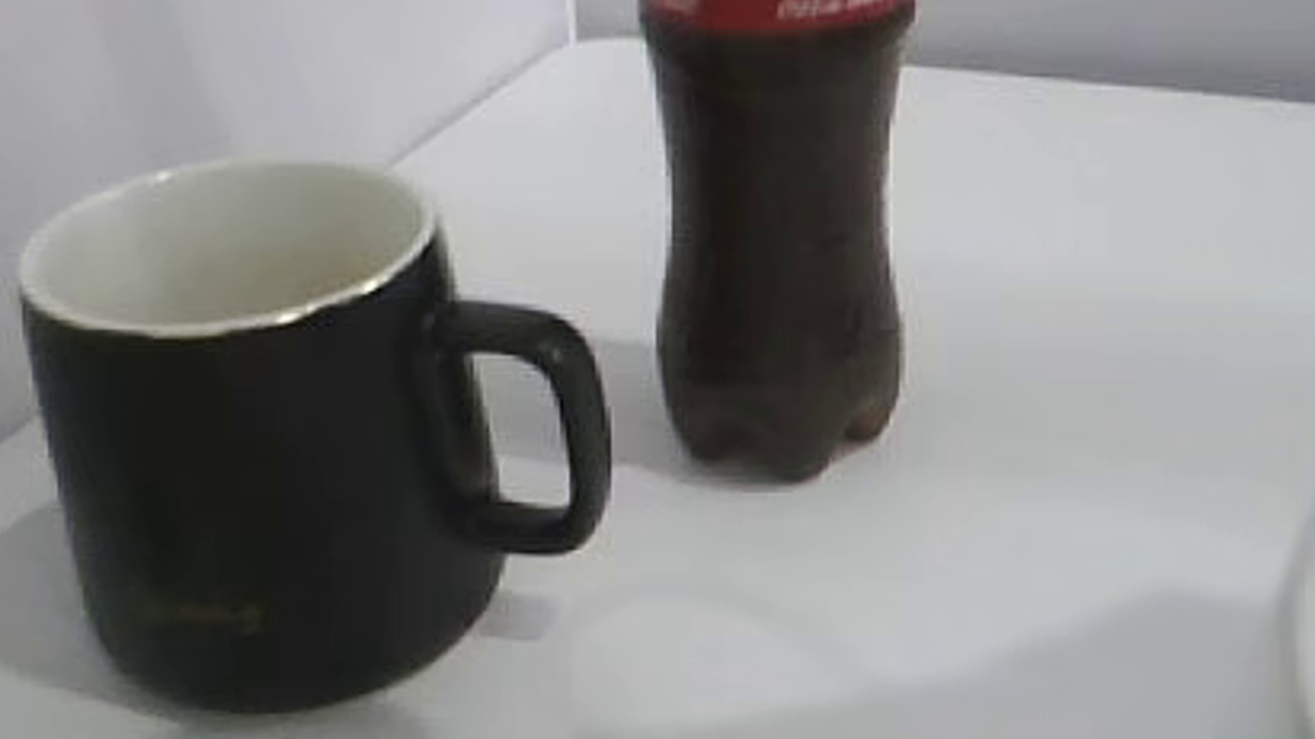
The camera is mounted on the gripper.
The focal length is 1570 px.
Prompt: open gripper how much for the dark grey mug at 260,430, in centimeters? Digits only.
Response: 10.6

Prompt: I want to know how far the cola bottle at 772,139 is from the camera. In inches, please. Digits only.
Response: 13.5

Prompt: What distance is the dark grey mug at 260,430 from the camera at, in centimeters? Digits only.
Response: 29.2

